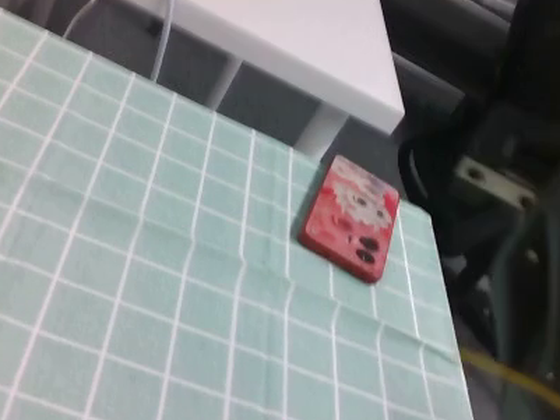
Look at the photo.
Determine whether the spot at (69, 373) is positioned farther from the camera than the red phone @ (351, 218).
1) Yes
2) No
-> 2
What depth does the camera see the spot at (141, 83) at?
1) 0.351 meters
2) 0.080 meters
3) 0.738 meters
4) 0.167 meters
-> 3
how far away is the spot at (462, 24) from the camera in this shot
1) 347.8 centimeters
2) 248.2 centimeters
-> 2
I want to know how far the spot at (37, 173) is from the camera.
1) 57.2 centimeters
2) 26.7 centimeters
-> 1
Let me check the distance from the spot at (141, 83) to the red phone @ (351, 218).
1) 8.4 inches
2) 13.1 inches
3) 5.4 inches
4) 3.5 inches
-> 1
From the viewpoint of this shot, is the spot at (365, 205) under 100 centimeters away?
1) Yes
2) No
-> 1
